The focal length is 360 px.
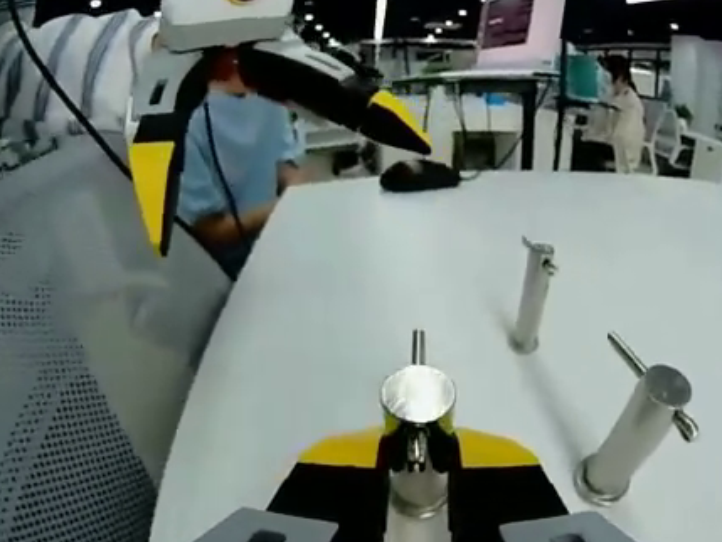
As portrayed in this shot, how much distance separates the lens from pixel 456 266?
0.913 feet

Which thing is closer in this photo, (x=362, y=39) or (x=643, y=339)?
(x=643, y=339)

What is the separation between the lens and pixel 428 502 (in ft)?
0.357

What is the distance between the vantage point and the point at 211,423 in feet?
0.535

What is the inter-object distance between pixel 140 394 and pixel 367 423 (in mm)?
135

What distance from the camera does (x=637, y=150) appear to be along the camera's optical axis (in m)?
1.671

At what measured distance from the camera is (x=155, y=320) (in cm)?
20.7

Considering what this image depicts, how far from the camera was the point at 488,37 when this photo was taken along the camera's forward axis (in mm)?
732

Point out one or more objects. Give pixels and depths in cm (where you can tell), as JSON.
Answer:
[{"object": "laptop", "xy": [520, 24], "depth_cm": 60.4}, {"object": "dark mouse", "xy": [419, 175], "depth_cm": 45.9}, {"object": "mesh chair", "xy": [7, 419]}]

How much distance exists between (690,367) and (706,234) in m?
0.299

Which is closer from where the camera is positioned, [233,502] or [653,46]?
[233,502]

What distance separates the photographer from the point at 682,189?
0.458 meters

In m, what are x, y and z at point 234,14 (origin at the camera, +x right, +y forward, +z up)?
(-0.076, 0.152, 0.141)

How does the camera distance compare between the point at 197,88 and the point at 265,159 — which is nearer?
the point at 197,88

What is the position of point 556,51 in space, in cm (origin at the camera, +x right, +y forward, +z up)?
(35.8, 51.4, 43.0)

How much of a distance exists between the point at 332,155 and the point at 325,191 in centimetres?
264.6

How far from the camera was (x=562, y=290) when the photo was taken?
0.767 feet

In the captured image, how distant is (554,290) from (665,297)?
102 millimetres
